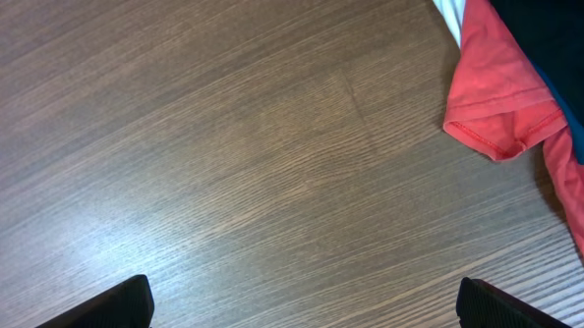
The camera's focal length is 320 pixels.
To face the red shirt at (501,98) head-on, the hand should translate seventeen centimetres right and one centimetre up.
